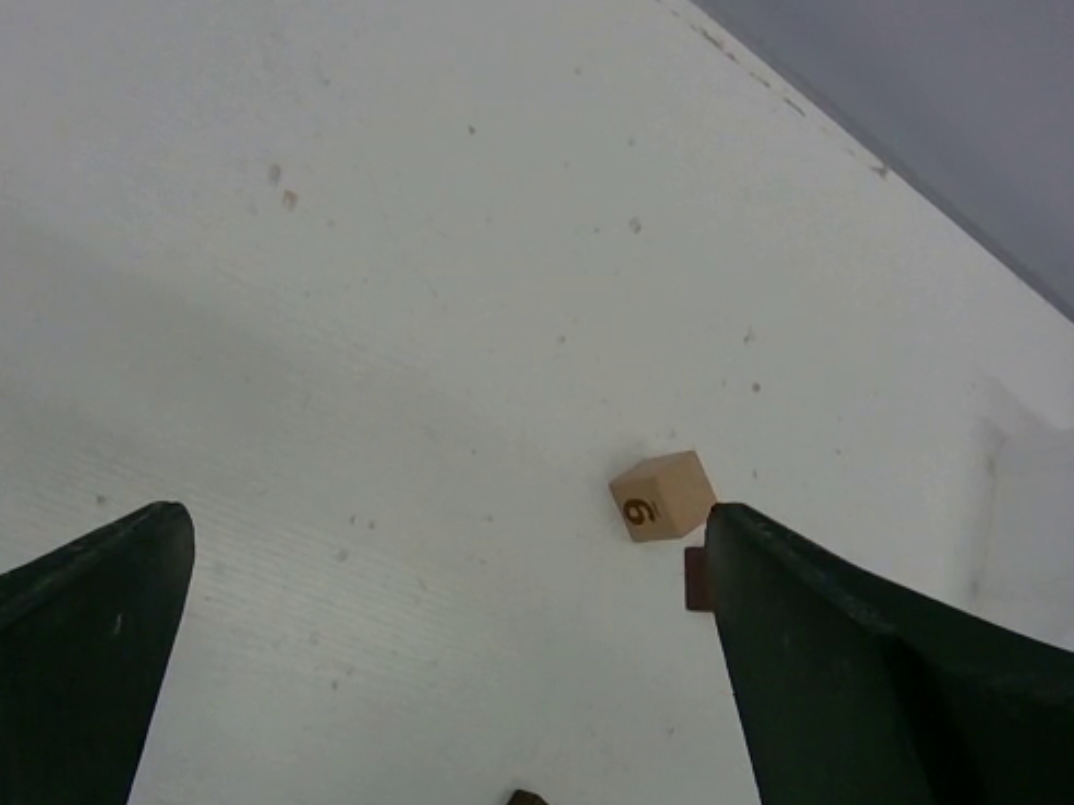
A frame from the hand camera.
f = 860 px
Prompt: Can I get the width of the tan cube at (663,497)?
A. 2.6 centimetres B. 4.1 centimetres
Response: B

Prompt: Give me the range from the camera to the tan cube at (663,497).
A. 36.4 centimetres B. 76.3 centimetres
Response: A

